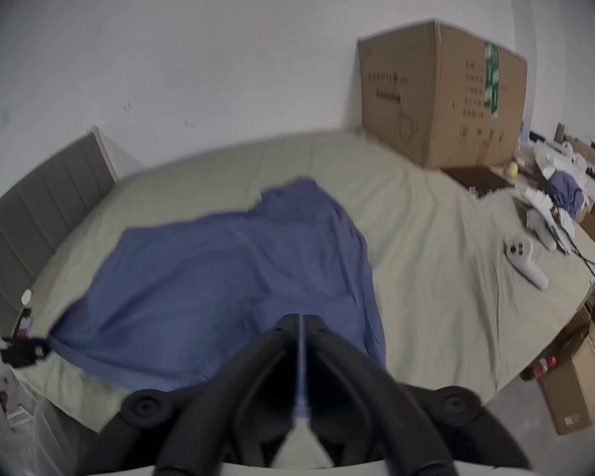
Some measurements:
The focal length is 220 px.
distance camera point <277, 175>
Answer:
I'd estimate 669 millimetres.
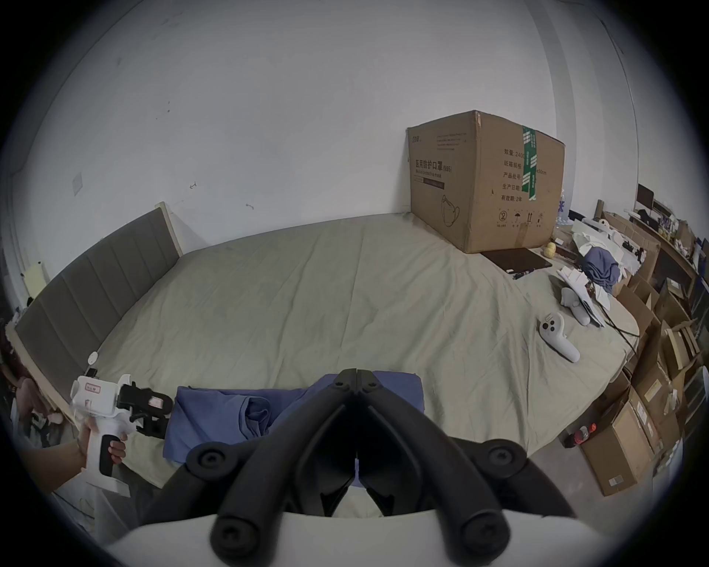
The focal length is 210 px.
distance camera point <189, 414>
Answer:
I'd estimate 249 millimetres.
